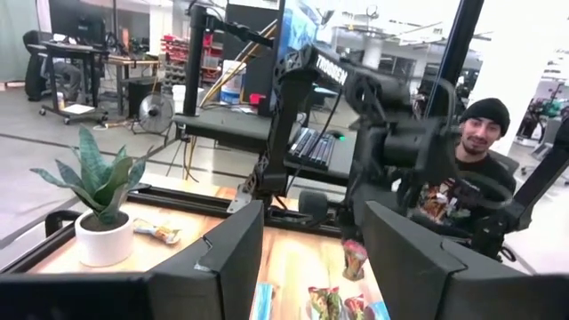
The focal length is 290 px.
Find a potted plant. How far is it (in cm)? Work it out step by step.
Pixel: (108, 179)
Edges: (79, 144), (133, 243)
Size in the image = sqrt((133 - 79)**2 + (243 - 144)**2) = 113 px
Real size ~ 21.4 cm
Distance from the camera = focal length * real size / size in the image = 290 * 21.4 / 113 = 54.9 cm
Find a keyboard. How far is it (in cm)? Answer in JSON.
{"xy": [315, 160], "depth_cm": 104.6}
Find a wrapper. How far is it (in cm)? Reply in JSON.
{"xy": [166, 235], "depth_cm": 62.6}
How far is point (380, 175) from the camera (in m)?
0.379
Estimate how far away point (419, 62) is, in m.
4.716
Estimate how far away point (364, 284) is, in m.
0.595
